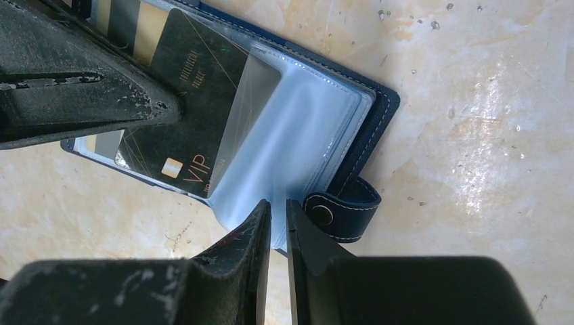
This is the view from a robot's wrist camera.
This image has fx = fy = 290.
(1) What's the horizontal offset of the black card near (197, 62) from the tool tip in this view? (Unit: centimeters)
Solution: Left by 3.7 centimeters
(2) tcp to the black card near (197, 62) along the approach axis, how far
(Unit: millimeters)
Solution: Roughly 42 millimeters
